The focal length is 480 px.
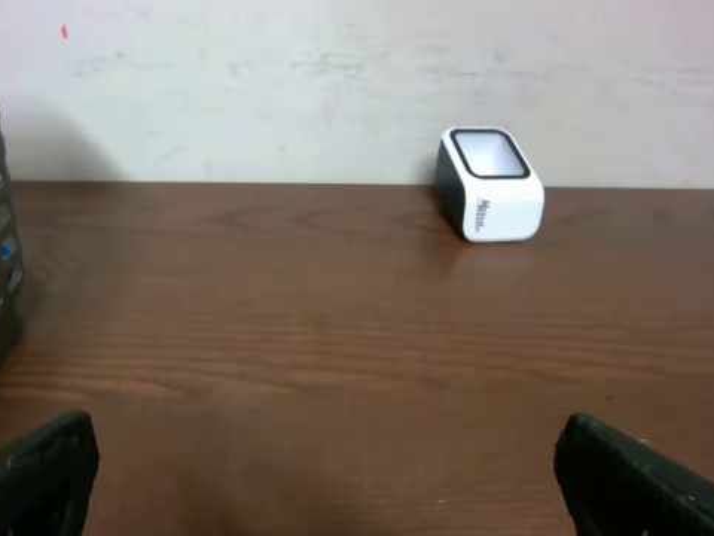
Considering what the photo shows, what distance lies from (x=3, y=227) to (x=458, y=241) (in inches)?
15.80

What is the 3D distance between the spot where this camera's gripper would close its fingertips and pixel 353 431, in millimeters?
215

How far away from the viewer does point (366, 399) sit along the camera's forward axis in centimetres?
32.1

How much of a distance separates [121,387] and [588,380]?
326mm

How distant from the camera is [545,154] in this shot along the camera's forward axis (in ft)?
2.170

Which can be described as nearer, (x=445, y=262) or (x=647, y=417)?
(x=647, y=417)

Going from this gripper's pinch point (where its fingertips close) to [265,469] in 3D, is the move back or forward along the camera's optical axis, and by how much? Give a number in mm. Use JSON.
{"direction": "forward", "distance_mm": 175}

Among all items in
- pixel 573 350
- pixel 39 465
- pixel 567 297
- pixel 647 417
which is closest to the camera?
pixel 39 465

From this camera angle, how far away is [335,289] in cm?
42.2

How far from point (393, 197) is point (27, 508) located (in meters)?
0.547

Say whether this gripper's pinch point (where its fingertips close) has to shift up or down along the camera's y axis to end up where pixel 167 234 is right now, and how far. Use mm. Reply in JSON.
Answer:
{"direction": "up", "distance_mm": 67}

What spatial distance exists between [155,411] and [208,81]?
38.0 cm

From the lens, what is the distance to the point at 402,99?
57.8 centimetres

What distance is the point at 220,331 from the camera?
1.186 ft

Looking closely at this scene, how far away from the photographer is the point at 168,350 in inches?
13.33

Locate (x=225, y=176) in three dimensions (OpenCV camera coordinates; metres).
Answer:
(-0.163, -0.113, 0.586)

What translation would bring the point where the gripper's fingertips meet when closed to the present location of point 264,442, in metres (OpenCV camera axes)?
(-0.048, 0.070, 0.189)

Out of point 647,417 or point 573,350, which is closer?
point 647,417

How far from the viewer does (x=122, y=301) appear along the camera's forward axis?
37.8 cm

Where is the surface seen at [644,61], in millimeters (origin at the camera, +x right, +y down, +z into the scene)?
(357, -256, 622)

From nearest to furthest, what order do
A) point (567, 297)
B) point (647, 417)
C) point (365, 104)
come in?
point (647, 417), point (567, 297), point (365, 104)

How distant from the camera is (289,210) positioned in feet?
1.776

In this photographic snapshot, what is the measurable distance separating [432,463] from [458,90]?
0.452 metres

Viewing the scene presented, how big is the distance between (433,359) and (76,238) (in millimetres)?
354

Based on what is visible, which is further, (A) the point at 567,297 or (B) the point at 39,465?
(A) the point at 567,297

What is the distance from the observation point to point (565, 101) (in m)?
0.626

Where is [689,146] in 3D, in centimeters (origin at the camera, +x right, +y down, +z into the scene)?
(46.4, -17.0, 70.4)
